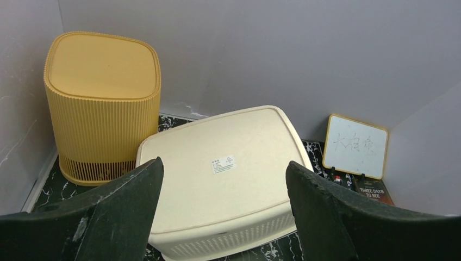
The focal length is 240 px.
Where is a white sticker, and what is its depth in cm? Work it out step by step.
Pixel: (224, 163)
Endpoints: (212, 167), (235, 160)
Size in pixels = √((235 − 212)² + (167 − 160)²) = 24 px
Physical size ≈ 4.5 cm
Depth = focal length × physical size ÷ size in pixels = 240 × 4.5 ÷ 24 = 45.0 cm
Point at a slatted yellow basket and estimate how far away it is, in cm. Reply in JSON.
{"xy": [101, 79], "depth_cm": 43.3}
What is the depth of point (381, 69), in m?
0.756
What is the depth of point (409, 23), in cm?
64.6
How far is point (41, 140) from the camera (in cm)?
58.1
